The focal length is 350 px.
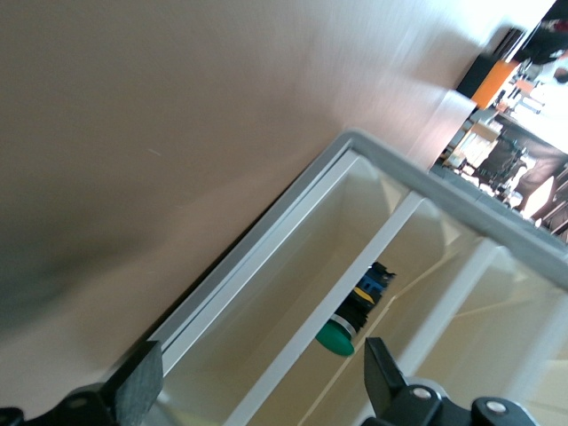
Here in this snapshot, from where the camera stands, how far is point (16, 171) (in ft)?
0.341

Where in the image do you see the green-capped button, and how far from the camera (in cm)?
(338, 337), 27.1 cm

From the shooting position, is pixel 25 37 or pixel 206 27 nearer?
pixel 25 37

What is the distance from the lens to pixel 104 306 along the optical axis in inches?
7.43

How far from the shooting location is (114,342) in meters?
0.227

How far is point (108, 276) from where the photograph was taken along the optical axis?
0.175m

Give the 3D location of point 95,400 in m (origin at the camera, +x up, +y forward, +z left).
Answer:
(-0.057, 0.105, 0.059)

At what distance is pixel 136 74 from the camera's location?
115mm

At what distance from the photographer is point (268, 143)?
0.710 feet

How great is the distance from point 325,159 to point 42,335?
0.743 ft

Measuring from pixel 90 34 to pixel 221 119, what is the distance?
0.240 feet

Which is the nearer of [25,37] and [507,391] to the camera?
[25,37]

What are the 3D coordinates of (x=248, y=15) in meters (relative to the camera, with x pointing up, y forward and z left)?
(0.080, 0.136, 0.015)

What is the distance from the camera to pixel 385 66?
0.946ft

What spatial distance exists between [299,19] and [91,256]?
14.6 centimetres

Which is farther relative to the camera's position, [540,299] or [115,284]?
[540,299]

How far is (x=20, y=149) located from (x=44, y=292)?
0.242 ft

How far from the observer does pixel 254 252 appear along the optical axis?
10.84 inches
